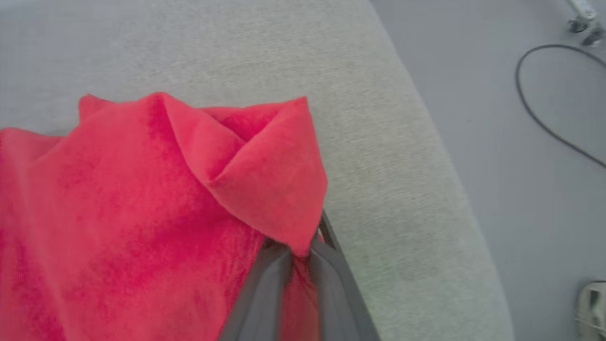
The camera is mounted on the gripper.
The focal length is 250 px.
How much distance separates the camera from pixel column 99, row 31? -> 21.9 cm
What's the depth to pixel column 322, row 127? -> 19.5 cm
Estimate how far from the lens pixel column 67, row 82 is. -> 19.6 cm
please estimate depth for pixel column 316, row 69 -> 21.7 cm
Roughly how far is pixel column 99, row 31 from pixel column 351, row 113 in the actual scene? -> 24.9 cm
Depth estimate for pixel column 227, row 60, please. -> 21.4 cm
